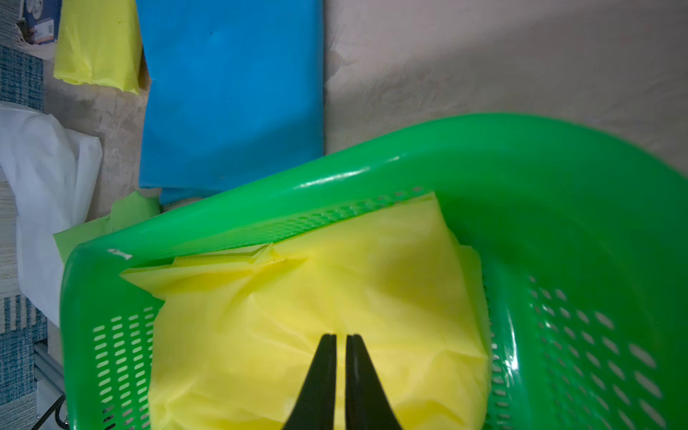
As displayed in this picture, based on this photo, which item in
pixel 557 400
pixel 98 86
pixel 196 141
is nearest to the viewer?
pixel 557 400

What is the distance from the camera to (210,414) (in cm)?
19.7

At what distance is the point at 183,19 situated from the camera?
23.4 cm

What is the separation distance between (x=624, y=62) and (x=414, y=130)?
13.5 centimetres

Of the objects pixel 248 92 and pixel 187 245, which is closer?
pixel 187 245

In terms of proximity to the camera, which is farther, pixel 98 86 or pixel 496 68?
pixel 98 86

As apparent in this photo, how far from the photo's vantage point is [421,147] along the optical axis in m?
0.080

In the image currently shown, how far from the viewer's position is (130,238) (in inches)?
6.10

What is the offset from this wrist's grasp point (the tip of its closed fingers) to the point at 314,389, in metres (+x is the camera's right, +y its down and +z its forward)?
(-0.008, -0.005, -0.028)

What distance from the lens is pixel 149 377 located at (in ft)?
0.752

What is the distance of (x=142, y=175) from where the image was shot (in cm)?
27.0

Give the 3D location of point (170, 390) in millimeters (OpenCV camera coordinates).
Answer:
(-147, 143, 209)

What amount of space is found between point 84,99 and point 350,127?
19.36 inches

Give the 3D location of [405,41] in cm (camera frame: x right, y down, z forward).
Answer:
(4.6, -11.2, 16.9)

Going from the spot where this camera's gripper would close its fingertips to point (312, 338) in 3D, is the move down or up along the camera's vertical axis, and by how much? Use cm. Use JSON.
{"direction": "down", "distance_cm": 2.7}

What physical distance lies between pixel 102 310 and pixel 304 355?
18.7 cm

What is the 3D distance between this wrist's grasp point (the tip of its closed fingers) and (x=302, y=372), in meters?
0.098

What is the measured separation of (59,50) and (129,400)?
47.2cm

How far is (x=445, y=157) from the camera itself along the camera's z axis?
82mm

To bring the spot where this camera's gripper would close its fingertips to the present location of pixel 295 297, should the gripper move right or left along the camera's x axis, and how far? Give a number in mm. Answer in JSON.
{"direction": "left", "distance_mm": 30}

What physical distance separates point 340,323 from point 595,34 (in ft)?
0.668

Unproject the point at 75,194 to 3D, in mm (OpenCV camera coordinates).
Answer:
(-405, -27, 368)

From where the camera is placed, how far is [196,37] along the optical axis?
0.745ft

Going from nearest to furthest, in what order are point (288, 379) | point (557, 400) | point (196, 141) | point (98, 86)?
1. point (557, 400)
2. point (288, 379)
3. point (196, 141)
4. point (98, 86)

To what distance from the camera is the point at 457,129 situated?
0.076 meters

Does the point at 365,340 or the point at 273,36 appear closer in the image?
the point at 365,340

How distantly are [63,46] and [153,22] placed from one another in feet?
0.772
